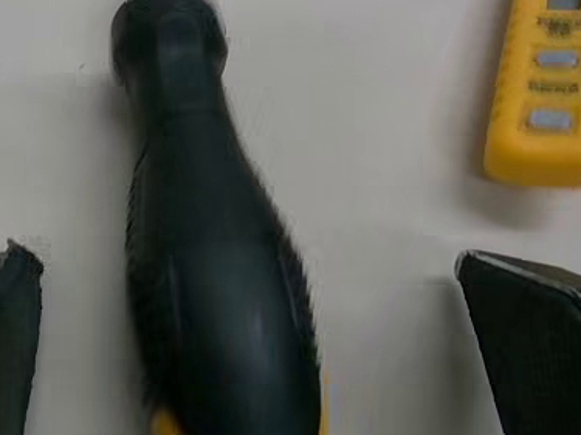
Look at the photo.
- the black-handled screwdriver at x=217, y=339 depth (from camera): 7.4 centimeters
- distance from camera to the surface at x=346, y=245: 11.0 centimeters
- Euclidean the surface at x=538, y=364–the black-handled screwdriver at x=217, y=339: 4.1 centimeters
- more remote of the surface at x=538, y=364 and the surface at x=189, y=25: The surface at x=189, y=25
- the surface at x=149, y=240 z distance from camera: 8.3 centimeters
- the surface at x=533, y=109 z distance from camera: 11.3 centimeters
- the surface at x=508, y=167 observed depth: 11.1 centimeters
